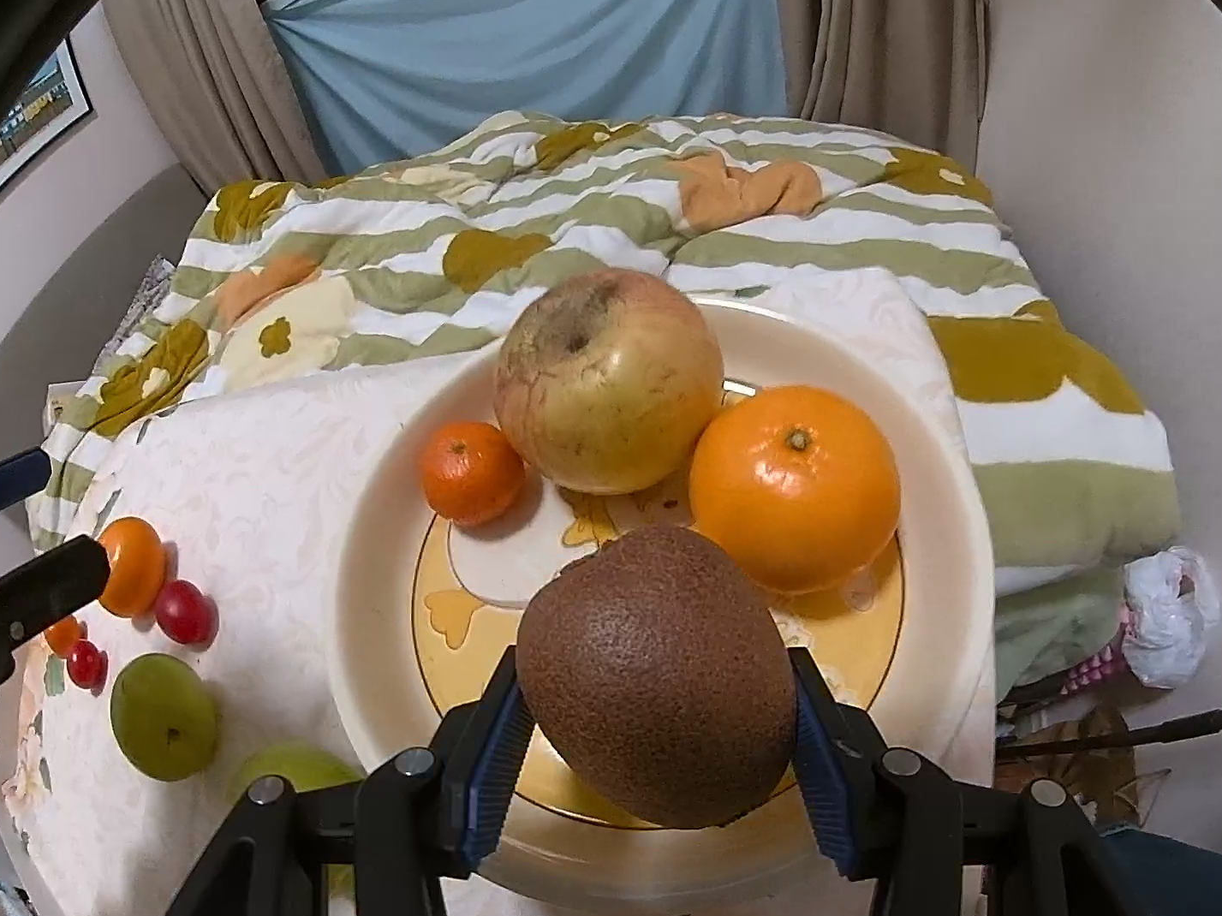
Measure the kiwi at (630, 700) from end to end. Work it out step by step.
Physical size ≈ 4.7 cm
Endpoints: (550, 741), (776, 628)
Size in pixels = √((776 − 550)² + (741 − 628)²) = 253 px
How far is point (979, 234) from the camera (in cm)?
51.6
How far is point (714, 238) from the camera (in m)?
0.595
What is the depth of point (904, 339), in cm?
19.6
